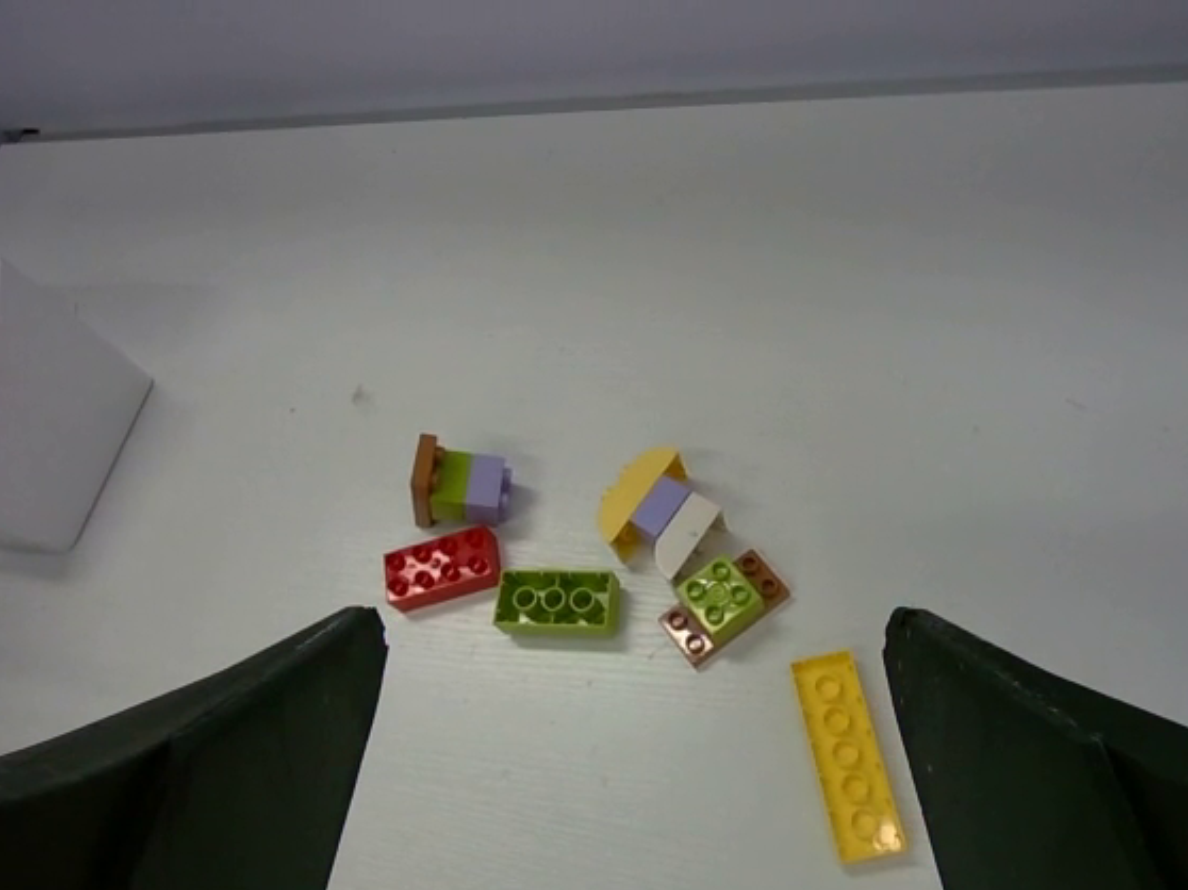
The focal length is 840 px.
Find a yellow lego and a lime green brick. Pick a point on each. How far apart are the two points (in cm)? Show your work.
Yellow lego: pixel (861, 810), depth ≈ 38.3 cm
Lime green brick: pixel (718, 595), depth ≈ 41.7 cm
Difference across the image ≈ 11.4 cm
Depth difference = 41.7 - 38.3 = 3.4 cm
Total distance = √(difference across the image² + depth difference²) = √(11.4² + 3.4²) = 11.9 cm
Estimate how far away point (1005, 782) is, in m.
0.100
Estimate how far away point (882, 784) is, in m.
0.385
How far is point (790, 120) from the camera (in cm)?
58.4
